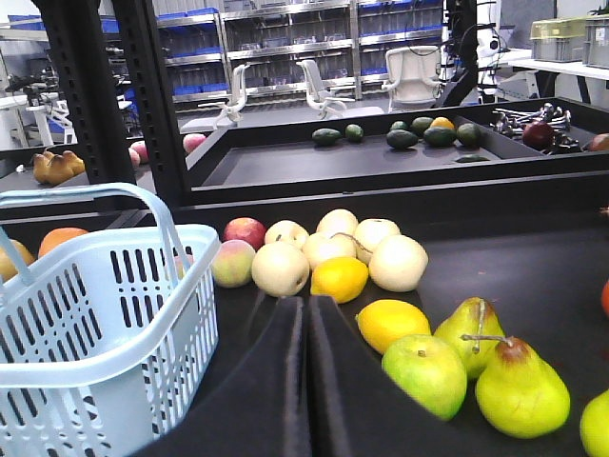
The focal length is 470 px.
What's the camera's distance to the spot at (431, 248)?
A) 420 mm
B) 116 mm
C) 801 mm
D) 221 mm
C

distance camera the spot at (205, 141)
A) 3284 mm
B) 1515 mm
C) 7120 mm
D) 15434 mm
B

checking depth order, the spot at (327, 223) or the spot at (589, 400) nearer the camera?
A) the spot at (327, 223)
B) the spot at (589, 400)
B

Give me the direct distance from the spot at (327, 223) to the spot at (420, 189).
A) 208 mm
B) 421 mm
A

